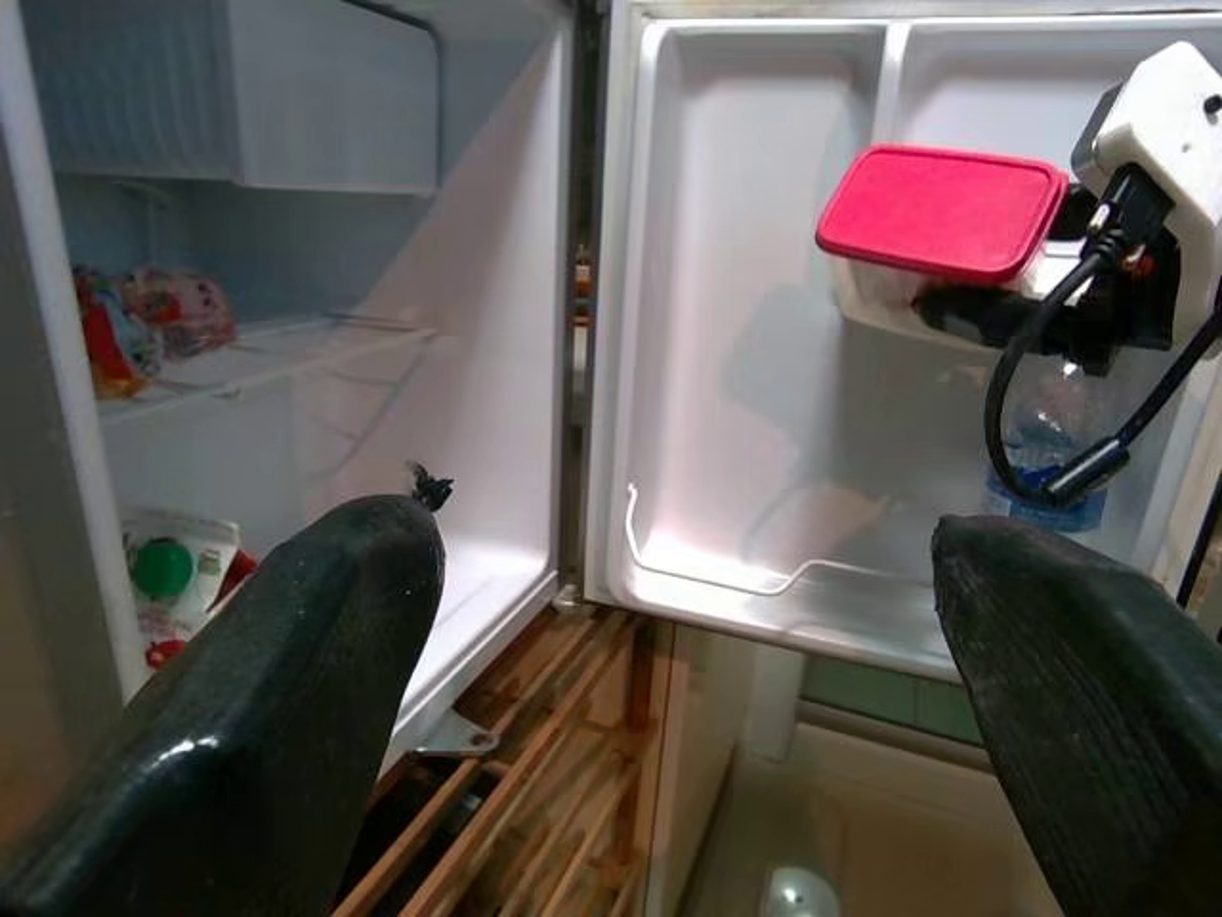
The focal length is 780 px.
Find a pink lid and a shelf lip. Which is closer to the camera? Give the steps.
Pink lid: at (957, 214), depth: about 31.4 cm
Shelf lip: at (270, 352), depth: about 50.0 cm
Compare the depths: 31.4 < 50.0
Closer: pink lid
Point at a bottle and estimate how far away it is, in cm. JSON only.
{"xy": [1058, 405], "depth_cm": 43.3}
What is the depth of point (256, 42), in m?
0.387
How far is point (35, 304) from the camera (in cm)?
22.3
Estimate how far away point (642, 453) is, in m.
0.520
